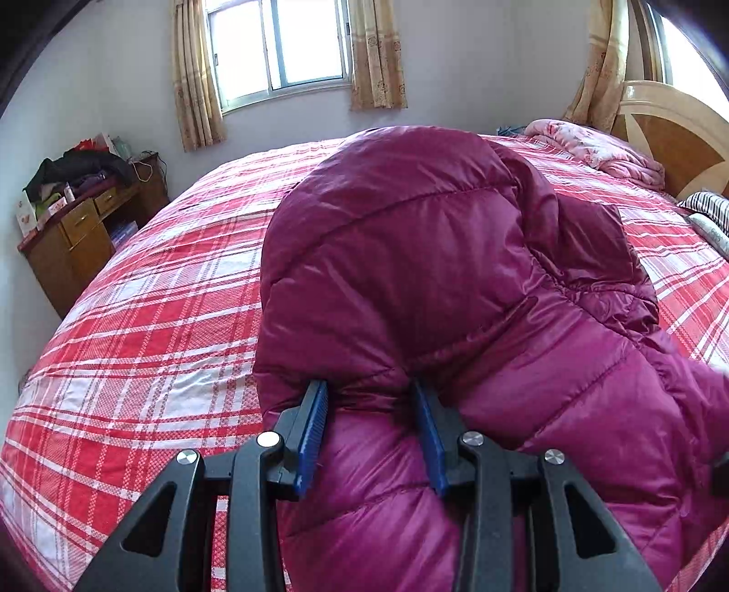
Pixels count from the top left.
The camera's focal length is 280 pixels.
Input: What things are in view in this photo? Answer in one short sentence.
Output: A gripper, a puffy garment, a bed with bedding, a wooden desk, curtains and windows are in view.
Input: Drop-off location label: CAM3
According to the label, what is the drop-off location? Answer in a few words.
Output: CAM3
Input: What is the depth separation between the surface at (341, 534) and the magenta puffer jacket seen at (455, 292), the farther of the two in centimeters? Round it. Tell me briefly.
Output: By about 4 cm.
Input: Along the viewing direction, how far away is the surface at (544, 258) in centimeters? Round it. Tell me briefly.
Output: 12 cm from the camera.
Input: What's the z-distance of the red plaid bed seen at (151, 328) from the camera in centimeters? Round it. Tell me briefly.
Output: 21 cm from the camera.
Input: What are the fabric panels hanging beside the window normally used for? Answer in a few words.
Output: Blocking light and giving privacy
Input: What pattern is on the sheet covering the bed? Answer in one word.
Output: Plaid
Input: Tell me the distance between the red plaid bed seen at (151, 328) and the magenta puffer jacket seen at (455, 292). Measure in centimeters. Round it. Tell me briefly.
Output: About 27 cm apart.
